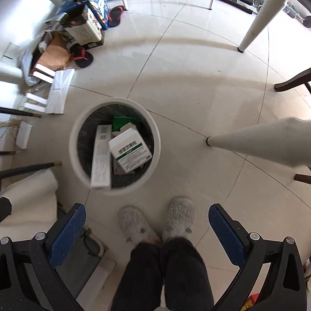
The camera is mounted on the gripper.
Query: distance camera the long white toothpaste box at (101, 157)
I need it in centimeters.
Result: around 33 centimeters
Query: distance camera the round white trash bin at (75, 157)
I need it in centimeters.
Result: around 33 centimeters
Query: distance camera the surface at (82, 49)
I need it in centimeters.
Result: around 52 centimeters
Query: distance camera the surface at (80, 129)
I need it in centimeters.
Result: around 33 centimeters
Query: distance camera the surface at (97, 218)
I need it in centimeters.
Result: around 63 centimeters
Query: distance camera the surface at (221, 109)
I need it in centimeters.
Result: around 58 centimeters
